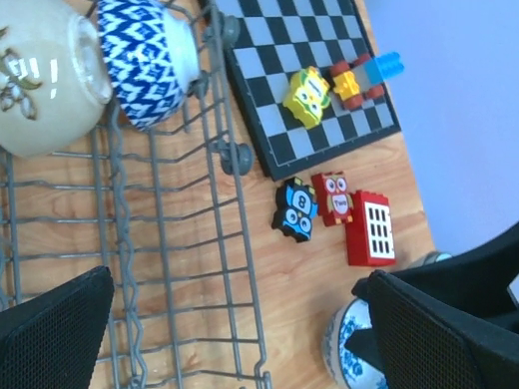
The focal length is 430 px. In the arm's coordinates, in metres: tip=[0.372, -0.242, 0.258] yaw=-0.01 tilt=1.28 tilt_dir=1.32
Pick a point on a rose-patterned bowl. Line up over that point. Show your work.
Rose-patterned bowl: at (27, 55)
Where the gripper would land: (48, 321)
Offset right in the image ≈ -0.063 m
Offset up in the image ≈ 0.144 m
Image right, in the arm's axes = (cos(yaw), sin(yaw)) = (cos(-0.01), sin(-0.01)) = (1.000, -0.010)
Image up, in the arm's axes = (-sin(yaw), cos(yaw)) = (0.010, 1.000)
Move = offset right * image right + offset up * image up = -0.063 * (1.000, -0.010) + 0.144 * (0.010, 1.000) = (-0.062, 0.145) m
New position = tip + move = (0.372, -0.242) + (-0.062, 0.145) = (0.310, -0.097) m
Distance to move = sqrt((-0.062)^2 + 0.145^2) = 0.158 m
Lined up before the move (within 0.02 m)? 0.158 >= 0.02, so no
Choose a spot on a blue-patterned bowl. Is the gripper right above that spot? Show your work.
Blue-patterned bowl: at (148, 40)
Where the gripper would land: (48, 321)
Offset right in the image ≈ 0.013 m
Offset up in the image ≈ 0.199 m
Image right, in the arm's axes = (cos(yaw), sin(yaw)) = (cos(-0.01), sin(-0.01)) = (1.000, -0.010)
Image up, in the arm's axes = (-sin(yaw), cos(yaw)) = (0.010, 1.000)
Move = offset right * image right + offset up * image up = 0.013 * (1.000, -0.010) + 0.199 * (0.010, 1.000) = (0.015, 0.199) m
New position = tip + move = (0.372, -0.242) + (0.015, 0.199) = (0.387, -0.043) m
Distance to move = sqrt(0.015^2 + 0.199^2) = 0.200 m
Lined up (within 0.02 m)? 0.200 >= 0.02, so no
